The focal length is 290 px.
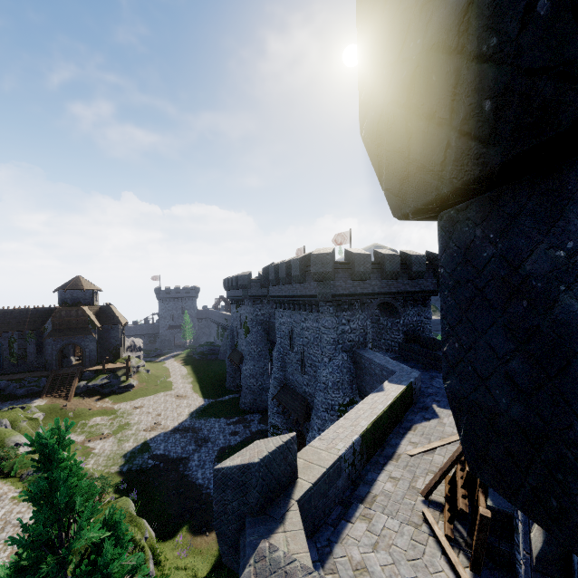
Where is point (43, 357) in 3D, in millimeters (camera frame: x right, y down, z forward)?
(-35147, 9843, 41542)

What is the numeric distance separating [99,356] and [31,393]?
10402 mm

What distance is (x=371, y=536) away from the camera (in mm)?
5988

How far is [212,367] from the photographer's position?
189 ft

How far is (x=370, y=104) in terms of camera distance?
1968 millimetres

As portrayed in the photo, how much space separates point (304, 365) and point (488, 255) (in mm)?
21766

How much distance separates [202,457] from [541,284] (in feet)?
99.5

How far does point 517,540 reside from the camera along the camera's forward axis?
4.89 meters

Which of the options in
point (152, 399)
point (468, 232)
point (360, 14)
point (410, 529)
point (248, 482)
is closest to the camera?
point (468, 232)

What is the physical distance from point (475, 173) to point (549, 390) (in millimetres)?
1050

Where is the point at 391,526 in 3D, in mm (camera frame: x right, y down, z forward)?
(2205, 5110, 6219)

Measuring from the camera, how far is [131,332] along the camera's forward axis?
262ft

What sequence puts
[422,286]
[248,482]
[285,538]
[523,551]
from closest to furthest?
[523,551]
[285,538]
[248,482]
[422,286]

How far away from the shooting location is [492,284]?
1562mm

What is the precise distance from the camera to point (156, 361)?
64101 millimetres

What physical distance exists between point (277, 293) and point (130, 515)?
57.5ft

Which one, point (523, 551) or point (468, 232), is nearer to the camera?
point (468, 232)

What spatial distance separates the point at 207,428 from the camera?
31.4 m

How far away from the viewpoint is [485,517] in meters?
5.04

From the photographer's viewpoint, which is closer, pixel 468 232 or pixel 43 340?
pixel 468 232

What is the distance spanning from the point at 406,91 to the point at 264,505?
6510 mm

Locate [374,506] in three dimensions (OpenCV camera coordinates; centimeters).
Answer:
(201, 512, 680)

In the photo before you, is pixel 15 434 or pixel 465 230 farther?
pixel 15 434
